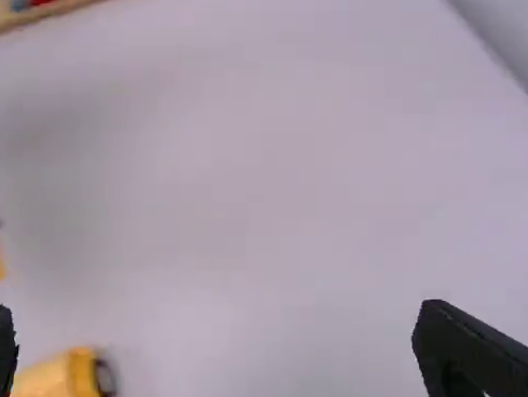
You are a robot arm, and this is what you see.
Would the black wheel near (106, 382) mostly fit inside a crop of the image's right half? no
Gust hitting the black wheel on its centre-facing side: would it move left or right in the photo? left
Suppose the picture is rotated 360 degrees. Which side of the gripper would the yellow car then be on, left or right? left
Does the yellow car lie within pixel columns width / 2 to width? no
